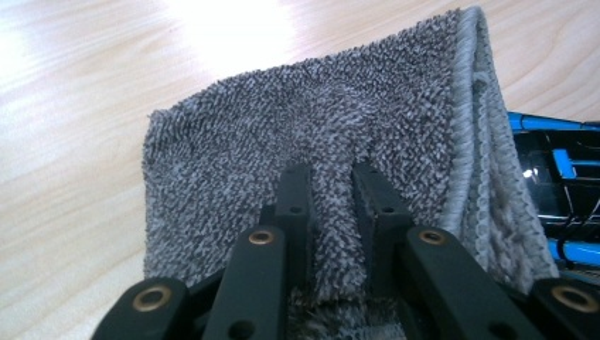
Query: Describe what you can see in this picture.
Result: A folded, fluffy grey cloth with a stitched edge lies on a pale wood-grain surface between two dark gripper fingers, with a black and blue object partly visible behind it on the right.
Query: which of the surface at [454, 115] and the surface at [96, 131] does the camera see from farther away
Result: surface at [96, 131]
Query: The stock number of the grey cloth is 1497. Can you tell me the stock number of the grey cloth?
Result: 1497
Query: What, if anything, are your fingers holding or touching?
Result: A grey cloth
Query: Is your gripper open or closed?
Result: Partly open
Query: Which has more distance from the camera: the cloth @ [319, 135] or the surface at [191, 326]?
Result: cloth @ [319, 135]
